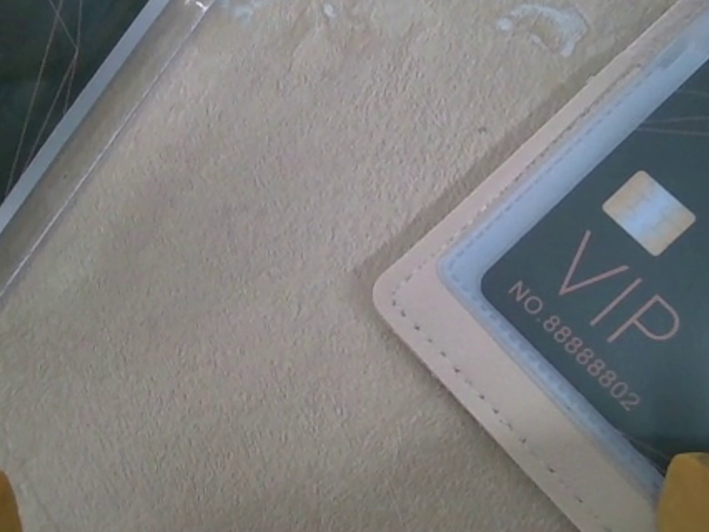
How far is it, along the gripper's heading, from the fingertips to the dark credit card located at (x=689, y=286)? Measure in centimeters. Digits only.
1.8
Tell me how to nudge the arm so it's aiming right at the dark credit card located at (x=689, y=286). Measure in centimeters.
5.5 to the right and 2.4 up
